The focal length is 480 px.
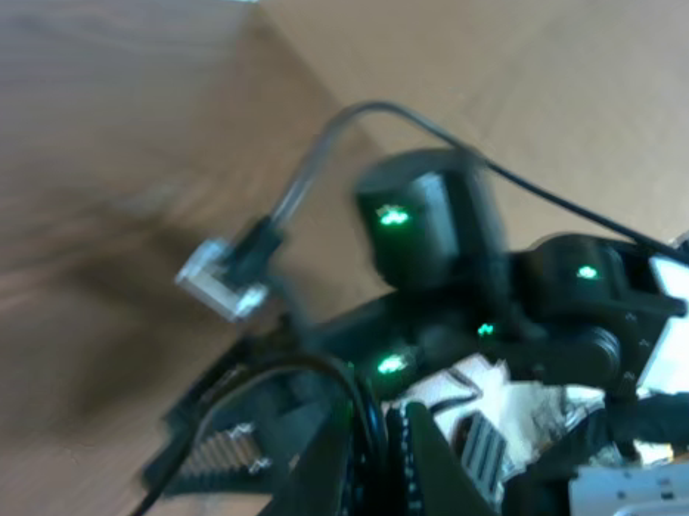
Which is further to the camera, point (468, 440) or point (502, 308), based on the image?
point (468, 440)

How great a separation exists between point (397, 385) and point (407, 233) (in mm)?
85

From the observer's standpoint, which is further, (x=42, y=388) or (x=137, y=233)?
(x=137, y=233)

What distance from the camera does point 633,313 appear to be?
0.720 feet

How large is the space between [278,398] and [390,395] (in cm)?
6.0

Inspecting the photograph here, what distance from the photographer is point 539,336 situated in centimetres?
22.9

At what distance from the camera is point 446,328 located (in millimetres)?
259

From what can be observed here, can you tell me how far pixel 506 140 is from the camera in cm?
82.4

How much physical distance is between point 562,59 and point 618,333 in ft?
2.182

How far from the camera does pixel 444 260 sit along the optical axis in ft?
0.802

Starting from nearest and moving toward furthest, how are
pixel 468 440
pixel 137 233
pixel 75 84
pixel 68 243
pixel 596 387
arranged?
pixel 596 387, pixel 68 243, pixel 137 233, pixel 75 84, pixel 468 440

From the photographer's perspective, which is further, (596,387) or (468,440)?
(468,440)

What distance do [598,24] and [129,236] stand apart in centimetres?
72.5

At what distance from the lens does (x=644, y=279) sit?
23.6 centimetres

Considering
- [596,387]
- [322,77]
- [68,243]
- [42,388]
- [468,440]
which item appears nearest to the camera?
[596,387]

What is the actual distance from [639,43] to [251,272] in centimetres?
74.5

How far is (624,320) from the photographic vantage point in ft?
0.728

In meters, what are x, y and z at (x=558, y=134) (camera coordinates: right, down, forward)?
(0.364, -0.209, 0.787)

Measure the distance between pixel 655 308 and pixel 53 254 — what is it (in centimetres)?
42.7

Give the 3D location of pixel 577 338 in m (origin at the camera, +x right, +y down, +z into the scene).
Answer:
(0.113, 0.039, 0.224)

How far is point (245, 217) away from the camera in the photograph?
57.4cm

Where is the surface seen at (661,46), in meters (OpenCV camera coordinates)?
(0.478, -0.320, 0.681)

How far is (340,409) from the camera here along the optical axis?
0.087m
